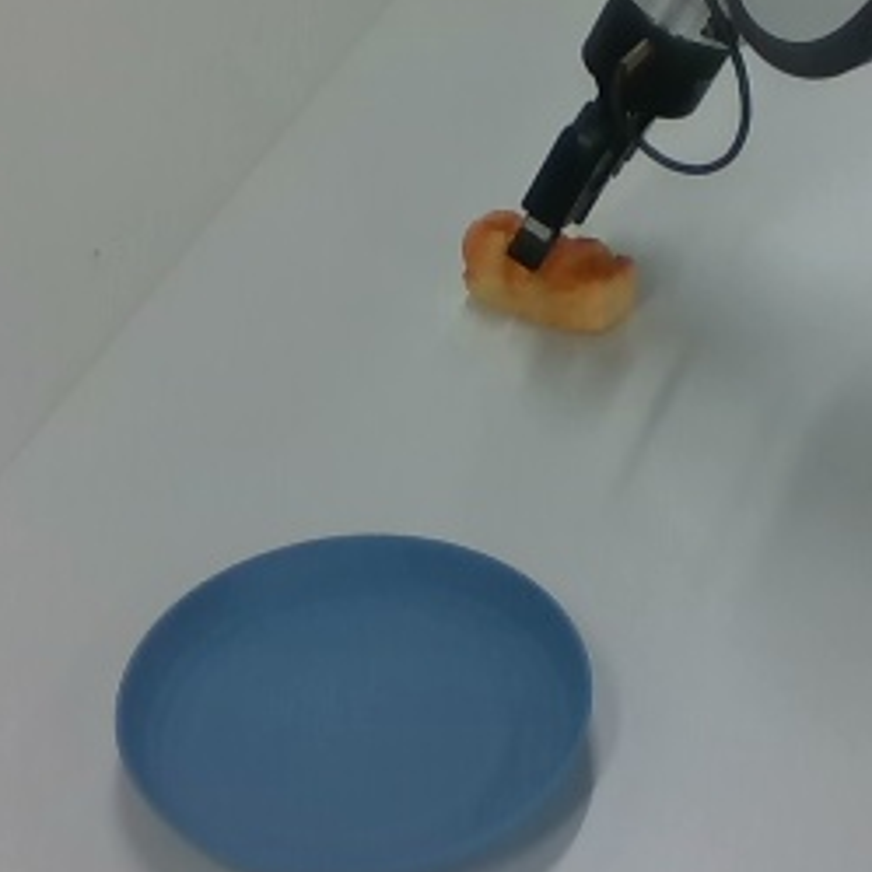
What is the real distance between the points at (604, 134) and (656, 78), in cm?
4.5
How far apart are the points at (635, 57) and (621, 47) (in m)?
0.010
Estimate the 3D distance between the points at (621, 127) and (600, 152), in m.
0.030
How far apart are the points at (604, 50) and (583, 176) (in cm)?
7.1
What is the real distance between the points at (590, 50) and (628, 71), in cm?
3.1
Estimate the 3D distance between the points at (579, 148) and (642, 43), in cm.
6.7
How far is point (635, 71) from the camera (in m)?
1.176
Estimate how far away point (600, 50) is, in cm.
118.8
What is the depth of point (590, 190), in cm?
121.9
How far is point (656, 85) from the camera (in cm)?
117.9
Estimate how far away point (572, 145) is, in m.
1.177
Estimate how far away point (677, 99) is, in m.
1.187
